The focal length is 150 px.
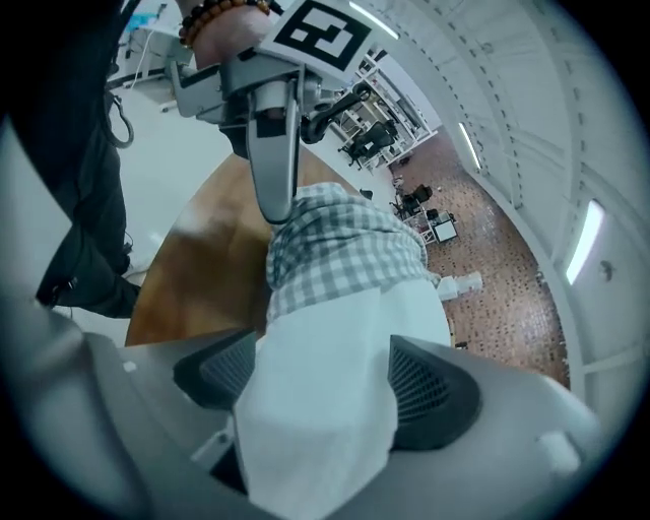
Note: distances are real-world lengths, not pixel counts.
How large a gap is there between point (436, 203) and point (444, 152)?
2789mm

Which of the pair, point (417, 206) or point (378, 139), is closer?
point (378, 139)

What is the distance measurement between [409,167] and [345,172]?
4596 millimetres

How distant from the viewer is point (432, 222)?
281.2cm

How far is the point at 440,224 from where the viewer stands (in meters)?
2.711

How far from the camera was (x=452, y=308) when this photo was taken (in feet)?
6.885

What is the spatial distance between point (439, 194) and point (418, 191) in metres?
0.975

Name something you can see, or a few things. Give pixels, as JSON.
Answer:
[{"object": "white pillow", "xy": [325, 407]}, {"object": "pillowcase", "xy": [340, 249]}]

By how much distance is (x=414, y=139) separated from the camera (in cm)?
278.0

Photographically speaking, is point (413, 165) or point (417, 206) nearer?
point (417, 206)

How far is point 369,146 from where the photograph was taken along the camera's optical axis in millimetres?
2494

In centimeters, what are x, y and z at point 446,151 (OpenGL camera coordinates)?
(440.3, 378.3, -407.2)

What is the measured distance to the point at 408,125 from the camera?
105.15 inches

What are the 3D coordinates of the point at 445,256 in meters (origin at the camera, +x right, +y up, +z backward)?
(2.450, -0.002, -2.673)

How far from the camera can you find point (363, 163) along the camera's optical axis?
10.457 ft

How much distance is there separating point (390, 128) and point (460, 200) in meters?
2.428

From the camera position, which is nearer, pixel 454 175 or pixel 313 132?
pixel 313 132

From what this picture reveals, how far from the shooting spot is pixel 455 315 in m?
2.000
